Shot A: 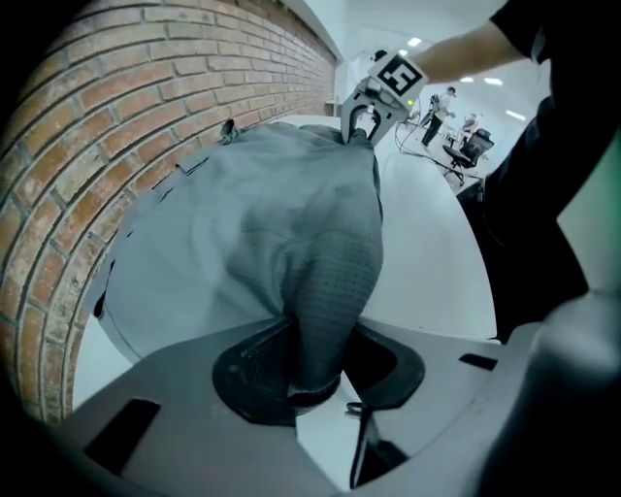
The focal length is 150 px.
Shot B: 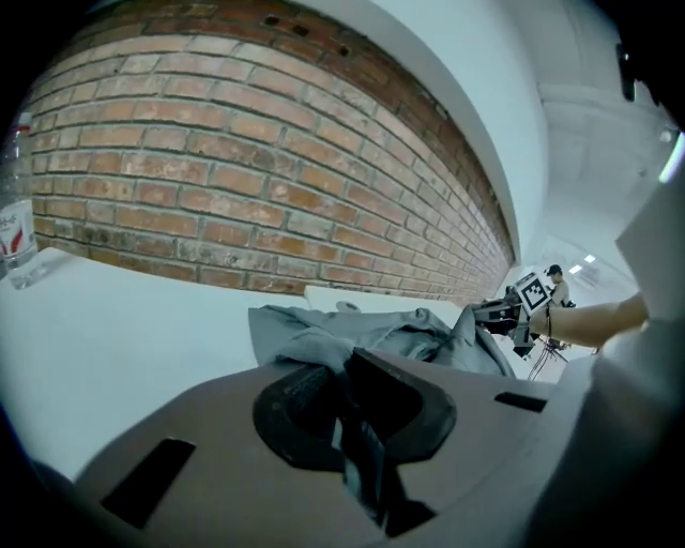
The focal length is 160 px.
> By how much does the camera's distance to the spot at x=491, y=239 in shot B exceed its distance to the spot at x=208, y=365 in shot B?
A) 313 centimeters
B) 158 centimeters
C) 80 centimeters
C
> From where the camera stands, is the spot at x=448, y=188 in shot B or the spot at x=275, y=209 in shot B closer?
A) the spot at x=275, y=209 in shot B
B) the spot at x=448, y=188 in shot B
A
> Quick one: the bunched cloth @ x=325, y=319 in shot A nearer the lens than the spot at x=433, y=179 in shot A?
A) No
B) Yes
B
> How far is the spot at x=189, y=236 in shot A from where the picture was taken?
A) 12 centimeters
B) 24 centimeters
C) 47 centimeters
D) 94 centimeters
A
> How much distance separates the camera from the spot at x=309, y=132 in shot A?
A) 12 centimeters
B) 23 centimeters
B
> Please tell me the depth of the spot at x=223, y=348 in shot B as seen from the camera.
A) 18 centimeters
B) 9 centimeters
A
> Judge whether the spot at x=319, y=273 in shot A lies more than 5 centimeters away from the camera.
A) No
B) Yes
B
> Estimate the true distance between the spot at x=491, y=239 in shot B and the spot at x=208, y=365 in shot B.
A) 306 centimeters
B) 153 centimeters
B
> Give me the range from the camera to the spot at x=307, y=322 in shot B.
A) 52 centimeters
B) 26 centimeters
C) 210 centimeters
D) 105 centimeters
B
